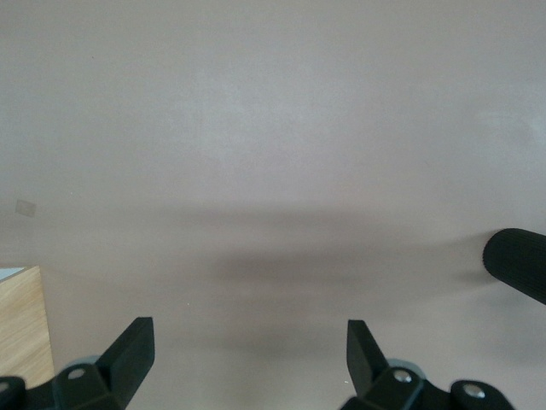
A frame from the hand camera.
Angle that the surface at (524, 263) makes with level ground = 82°
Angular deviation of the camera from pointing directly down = 8°
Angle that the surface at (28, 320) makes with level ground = 90°
